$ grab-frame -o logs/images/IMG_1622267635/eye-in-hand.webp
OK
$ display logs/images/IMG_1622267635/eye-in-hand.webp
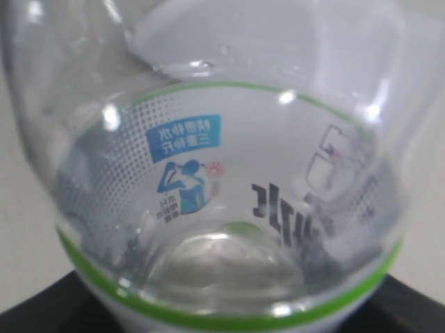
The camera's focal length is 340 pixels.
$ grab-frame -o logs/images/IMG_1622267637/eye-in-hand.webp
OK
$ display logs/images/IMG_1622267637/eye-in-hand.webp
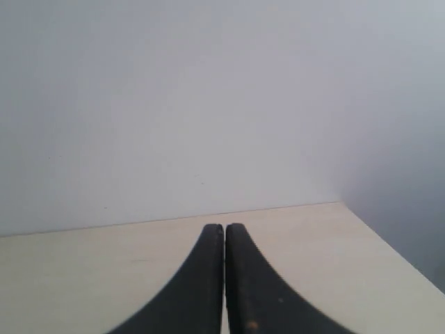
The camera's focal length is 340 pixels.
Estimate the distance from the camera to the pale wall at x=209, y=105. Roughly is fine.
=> 0.62 m.
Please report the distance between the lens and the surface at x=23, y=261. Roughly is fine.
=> 0.60 m.
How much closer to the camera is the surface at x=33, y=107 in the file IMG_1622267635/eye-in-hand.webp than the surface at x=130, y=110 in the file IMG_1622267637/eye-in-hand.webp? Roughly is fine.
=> 0.33 m.
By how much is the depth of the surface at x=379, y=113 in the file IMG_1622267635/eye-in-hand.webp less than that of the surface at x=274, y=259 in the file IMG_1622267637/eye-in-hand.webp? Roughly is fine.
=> 0.32 m.
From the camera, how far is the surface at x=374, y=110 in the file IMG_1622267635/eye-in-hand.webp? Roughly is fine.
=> 0.27 m.
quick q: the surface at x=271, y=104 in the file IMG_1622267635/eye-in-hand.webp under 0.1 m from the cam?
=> No.
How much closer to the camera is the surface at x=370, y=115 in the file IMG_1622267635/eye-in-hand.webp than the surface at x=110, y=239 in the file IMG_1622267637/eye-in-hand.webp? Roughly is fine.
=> 0.38 m.
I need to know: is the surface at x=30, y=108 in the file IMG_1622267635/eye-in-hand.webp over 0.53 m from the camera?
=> No.
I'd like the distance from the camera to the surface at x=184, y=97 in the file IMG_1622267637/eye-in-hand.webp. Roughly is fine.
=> 0.61 m.
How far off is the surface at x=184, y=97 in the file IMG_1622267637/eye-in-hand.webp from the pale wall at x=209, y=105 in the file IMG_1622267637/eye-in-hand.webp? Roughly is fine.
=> 0.04 m.
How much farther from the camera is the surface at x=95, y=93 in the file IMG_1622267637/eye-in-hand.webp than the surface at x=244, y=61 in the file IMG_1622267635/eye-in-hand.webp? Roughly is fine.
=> 0.29 m.
